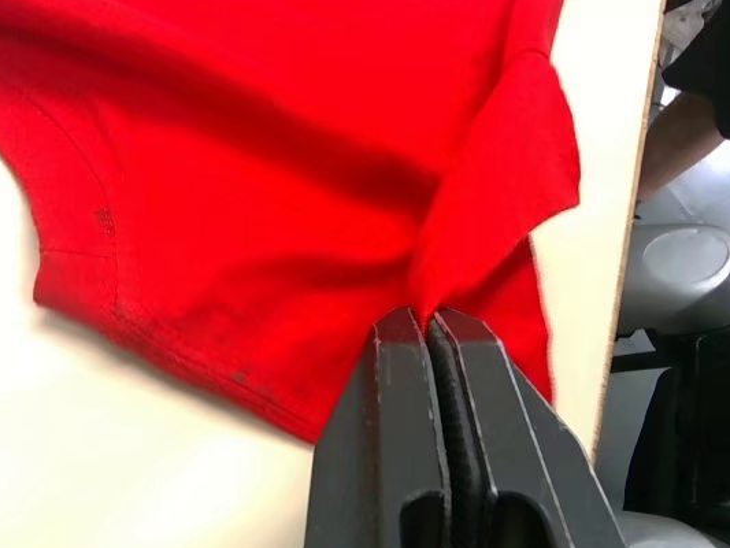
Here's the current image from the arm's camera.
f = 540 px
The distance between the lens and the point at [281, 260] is 126 millimetres.
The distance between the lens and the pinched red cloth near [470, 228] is 103 millimetres.
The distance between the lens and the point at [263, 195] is 141 millimetres.
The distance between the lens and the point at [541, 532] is 55 millimetres.
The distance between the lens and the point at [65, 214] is 128 millimetres.
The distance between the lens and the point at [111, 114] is 142 millimetres.
